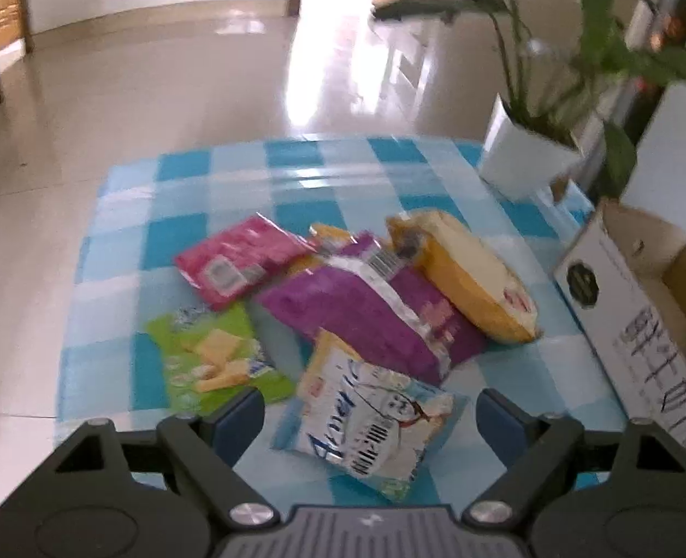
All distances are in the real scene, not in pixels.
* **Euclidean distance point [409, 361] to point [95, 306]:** 225 millimetres
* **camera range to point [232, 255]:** 272 millimetres
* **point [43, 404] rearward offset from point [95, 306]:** 204 millimetres
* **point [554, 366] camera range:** 259 millimetres
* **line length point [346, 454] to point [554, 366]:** 168 millimetres
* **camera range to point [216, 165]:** 373 millimetres
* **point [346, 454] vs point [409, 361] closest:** point [346, 454]
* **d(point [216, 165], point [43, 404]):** 448 millimetres
